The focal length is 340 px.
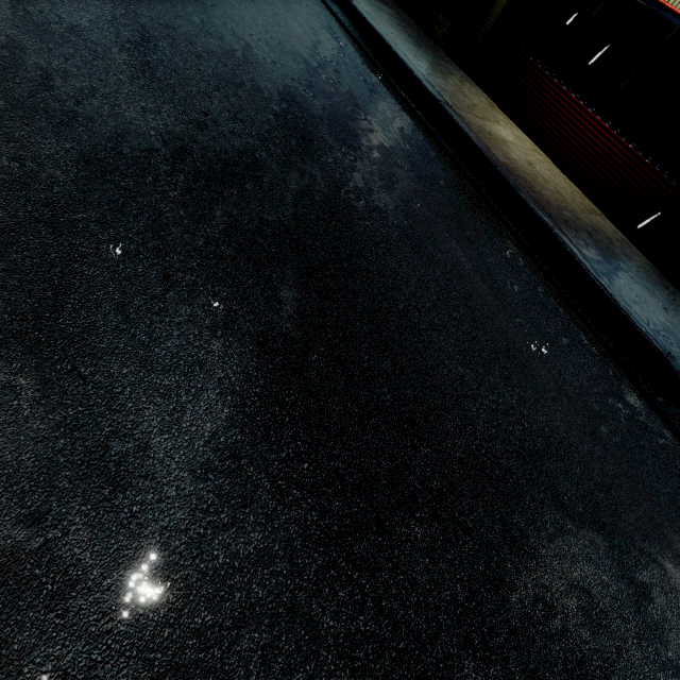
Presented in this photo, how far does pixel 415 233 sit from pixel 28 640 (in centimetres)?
370

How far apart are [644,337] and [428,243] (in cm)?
282

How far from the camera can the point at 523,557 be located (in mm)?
2023

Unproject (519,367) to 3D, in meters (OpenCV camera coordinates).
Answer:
(1.61, 0.24, 3.05)

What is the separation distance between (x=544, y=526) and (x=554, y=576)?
272mm

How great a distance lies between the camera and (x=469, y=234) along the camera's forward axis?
409 cm

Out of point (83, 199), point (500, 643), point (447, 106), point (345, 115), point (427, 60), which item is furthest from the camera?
point (427, 60)

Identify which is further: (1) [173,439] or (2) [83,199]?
(2) [83,199]

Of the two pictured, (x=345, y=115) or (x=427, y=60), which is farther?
(x=427, y=60)

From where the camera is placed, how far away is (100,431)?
147cm

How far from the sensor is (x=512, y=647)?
1.72 meters

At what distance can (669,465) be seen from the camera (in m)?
3.22

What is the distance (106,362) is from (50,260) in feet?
2.21

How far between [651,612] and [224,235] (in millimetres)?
3790

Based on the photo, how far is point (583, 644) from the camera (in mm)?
1889

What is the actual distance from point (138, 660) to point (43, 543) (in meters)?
0.53

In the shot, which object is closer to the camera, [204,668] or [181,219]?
[204,668]

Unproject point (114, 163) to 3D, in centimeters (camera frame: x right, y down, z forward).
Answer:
(-155, -121, 233)

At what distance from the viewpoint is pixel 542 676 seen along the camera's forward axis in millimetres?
1704

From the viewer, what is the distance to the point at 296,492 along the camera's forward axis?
5.51 feet

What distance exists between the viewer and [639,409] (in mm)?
3553

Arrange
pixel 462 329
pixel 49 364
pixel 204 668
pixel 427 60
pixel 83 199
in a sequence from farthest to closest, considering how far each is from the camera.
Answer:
pixel 427 60, pixel 462 329, pixel 83 199, pixel 49 364, pixel 204 668

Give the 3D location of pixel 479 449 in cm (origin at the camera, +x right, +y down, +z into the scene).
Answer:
(96, 75, 233)
